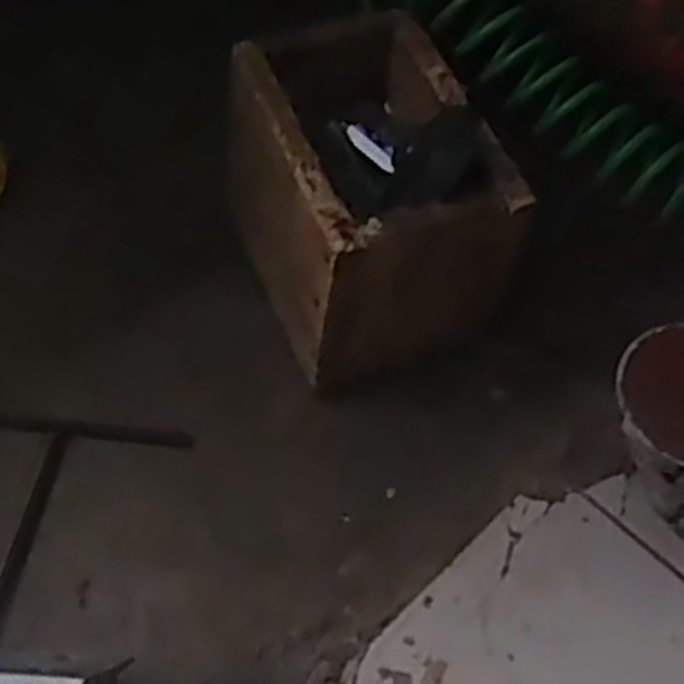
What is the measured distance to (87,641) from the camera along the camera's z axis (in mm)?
600

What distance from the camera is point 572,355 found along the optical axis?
2.342 ft

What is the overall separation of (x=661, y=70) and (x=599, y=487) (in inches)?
11.19

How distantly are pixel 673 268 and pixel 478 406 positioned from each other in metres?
0.170

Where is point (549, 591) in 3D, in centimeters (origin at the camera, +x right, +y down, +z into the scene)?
(13.3, 16.0, 63.8)

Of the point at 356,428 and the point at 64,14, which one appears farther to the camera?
the point at 64,14

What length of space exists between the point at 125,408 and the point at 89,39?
1.420 feet

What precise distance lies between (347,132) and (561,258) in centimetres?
17.9

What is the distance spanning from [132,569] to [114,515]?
39 millimetres

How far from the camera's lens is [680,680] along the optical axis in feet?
2.009

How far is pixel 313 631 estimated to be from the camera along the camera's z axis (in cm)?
61.8

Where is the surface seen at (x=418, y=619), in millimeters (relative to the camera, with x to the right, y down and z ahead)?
(48, 173, 620)

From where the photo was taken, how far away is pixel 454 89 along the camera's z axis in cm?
64.5

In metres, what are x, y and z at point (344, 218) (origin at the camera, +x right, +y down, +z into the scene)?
(0.001, -0.074, 0.583)

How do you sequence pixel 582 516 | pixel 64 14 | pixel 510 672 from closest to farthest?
pixel 510 672
pixel 582 516
pixel 64 14

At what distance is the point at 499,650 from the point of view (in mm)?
614

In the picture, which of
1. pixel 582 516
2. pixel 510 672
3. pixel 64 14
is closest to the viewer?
pixel 510 672

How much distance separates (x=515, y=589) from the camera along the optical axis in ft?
2.090

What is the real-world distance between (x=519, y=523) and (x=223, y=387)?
226 mm

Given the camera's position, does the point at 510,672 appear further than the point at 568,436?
No

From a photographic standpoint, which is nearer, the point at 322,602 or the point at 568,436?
the point at 322,602

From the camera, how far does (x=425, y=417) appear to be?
0.719 m

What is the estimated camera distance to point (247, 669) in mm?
603
